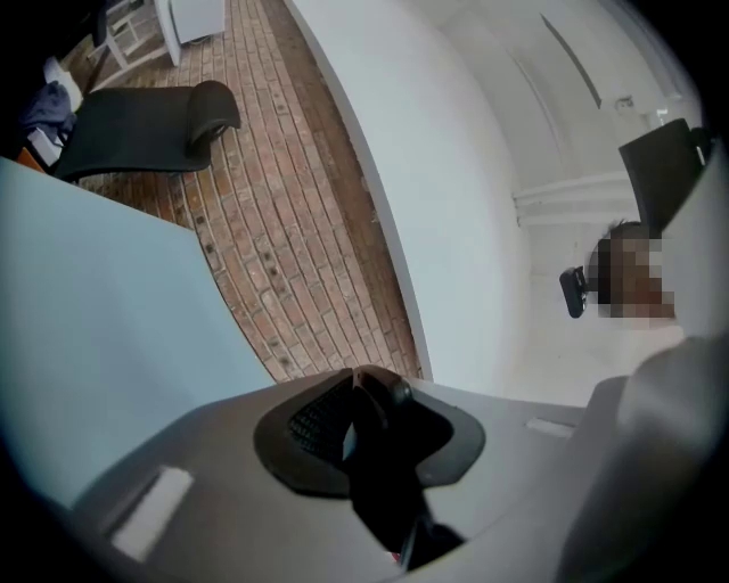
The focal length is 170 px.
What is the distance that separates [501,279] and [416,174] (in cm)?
94.0

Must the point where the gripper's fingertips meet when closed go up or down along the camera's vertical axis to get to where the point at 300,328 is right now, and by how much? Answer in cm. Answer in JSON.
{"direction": "down", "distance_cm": 10.0}

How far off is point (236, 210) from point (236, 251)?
0.14 m

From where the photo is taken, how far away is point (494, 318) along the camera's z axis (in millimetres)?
1032

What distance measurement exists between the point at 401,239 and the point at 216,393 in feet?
2.36

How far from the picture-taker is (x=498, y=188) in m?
0.92

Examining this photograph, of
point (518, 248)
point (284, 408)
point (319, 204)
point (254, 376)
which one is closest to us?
point (284, 408)

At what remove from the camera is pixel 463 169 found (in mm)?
734

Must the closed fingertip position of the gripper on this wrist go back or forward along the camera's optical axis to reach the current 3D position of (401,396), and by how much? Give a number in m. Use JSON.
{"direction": "back", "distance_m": 0.031}

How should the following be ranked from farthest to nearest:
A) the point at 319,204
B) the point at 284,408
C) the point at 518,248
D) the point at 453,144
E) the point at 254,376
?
the point at 518,248 → the point at 453,144 → the point at 319,204 → the point at 254,376 → the point at 284,408

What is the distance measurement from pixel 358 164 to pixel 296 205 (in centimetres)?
32.9

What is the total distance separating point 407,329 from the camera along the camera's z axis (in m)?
0.89

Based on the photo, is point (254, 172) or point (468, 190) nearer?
point (254, 172)

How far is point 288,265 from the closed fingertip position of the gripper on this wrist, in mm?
580

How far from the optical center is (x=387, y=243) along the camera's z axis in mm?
703

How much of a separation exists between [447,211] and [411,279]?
374 mm

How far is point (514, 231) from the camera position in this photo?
107.3 cm

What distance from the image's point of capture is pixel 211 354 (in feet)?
1.07

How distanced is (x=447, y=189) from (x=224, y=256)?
95.4 centimetres

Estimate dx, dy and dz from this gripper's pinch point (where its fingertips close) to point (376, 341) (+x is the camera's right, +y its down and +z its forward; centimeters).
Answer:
(5.2, 19.7, 70.2)

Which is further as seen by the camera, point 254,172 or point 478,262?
point 478,262

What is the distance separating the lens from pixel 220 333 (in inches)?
16.10

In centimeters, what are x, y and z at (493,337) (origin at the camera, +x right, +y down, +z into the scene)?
(95.1, 35.5, 106.8)

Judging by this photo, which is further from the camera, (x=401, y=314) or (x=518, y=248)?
(x=518, y=248)

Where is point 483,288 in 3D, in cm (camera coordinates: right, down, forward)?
(71.2, -0.4, 91.1)

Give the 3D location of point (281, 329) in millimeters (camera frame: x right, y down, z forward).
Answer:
(-313, 154, 613)

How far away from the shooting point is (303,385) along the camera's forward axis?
0.09m
